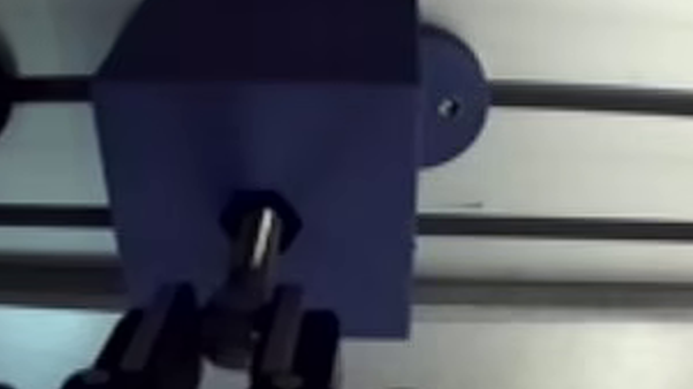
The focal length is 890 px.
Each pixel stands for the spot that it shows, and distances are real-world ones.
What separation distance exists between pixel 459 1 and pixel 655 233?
0.366 ft

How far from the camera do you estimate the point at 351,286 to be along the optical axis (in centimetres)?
22.1

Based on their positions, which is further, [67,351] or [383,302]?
[67,351]

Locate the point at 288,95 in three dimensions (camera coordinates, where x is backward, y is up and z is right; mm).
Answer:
(-193, 22, -13)

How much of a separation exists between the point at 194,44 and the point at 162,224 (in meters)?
0.044

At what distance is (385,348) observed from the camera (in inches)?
12.41

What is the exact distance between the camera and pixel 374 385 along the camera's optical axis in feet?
1.069

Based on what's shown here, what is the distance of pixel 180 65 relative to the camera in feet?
0.655

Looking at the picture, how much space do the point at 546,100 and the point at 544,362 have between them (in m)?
0.101

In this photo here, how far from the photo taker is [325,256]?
216mm

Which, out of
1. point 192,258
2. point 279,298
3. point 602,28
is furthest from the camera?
point 602,28

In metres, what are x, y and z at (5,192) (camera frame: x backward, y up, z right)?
(-0.295, 0.002, -0.120)

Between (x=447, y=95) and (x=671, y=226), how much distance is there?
0.101 metres

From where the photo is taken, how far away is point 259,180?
204 mm

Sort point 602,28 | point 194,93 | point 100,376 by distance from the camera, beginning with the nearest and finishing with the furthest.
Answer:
point 100,376
point 194,93
point 602,28

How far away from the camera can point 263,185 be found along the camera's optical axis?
205 mm

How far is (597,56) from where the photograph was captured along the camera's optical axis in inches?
10.09

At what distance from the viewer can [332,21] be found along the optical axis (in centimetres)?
21.8

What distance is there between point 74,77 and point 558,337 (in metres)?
0.188

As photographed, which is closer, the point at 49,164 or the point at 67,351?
the point at 49,164

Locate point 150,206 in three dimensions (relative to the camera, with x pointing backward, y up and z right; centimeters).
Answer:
(-20.9, -0.3, -4.7)

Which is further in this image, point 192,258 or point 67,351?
point 67,351

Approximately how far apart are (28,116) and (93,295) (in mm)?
72
